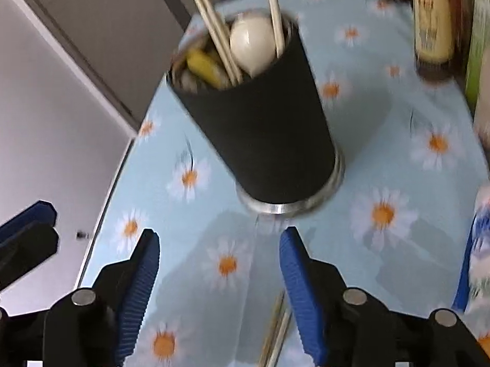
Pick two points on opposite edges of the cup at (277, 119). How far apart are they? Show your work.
Actual span ~ 9.4 cm
Edges: (211, 144), (321, 103)
Apparent span = sqrt((321 - 211)**2 + (144 - 103)**2) = 117 px
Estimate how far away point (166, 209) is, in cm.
38.3
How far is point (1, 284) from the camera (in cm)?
11.5
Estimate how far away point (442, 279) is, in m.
0.198
